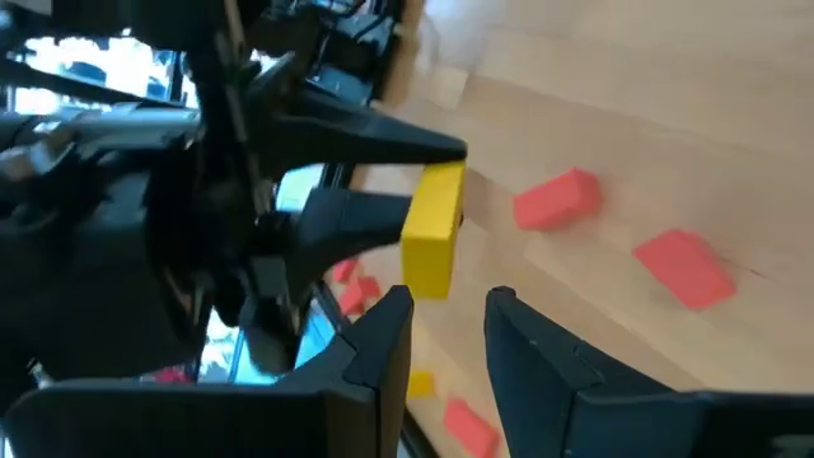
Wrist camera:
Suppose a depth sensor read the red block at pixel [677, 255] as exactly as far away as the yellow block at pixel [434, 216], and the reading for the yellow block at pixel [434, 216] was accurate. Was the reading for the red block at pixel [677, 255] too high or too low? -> Too low.
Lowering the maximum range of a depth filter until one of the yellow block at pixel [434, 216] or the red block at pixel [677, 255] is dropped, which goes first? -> The red block.
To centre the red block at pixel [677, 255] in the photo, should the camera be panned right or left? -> Right.
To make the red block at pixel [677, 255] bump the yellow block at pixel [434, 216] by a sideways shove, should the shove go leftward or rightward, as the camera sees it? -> Leftward.
